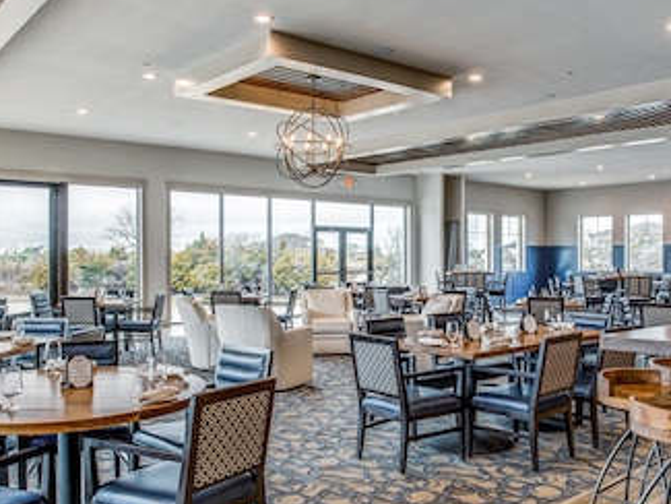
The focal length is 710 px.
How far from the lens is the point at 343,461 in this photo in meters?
4.96

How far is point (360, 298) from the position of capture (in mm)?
11940

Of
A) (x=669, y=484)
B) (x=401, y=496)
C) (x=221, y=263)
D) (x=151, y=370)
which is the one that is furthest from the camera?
(x=221, y=263)

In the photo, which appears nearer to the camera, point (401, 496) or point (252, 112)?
point (401, 496)

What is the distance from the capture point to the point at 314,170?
7897 mm

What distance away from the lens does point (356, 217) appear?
16.3 metres

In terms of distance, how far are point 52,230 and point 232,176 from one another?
134 inches

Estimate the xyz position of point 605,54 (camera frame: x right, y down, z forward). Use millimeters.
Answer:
(2683, -1951, 6879)

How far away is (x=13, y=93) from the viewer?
8907mm

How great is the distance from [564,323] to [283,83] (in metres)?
4.08

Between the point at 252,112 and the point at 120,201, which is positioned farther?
the point at 120,201

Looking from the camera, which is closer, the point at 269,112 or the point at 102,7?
the point at 102,7

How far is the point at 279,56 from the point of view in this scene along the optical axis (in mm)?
6230

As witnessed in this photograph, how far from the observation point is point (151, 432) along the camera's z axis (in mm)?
3718

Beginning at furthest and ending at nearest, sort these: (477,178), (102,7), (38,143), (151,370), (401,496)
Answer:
(477,178) > (38,143) > (102,7) > (401,496) > (151,370)

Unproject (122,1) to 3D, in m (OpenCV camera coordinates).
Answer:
(-1.62, -1.93, 5.55)

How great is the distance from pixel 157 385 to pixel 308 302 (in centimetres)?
715

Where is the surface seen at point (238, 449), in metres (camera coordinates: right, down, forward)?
(-0.41, 0.84, 3.02)

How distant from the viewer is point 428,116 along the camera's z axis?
10.3 meters

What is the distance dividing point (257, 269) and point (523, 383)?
375 inches

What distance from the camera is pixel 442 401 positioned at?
485 centimetres

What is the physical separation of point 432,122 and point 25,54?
5868 mm

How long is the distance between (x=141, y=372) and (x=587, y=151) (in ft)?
35.0
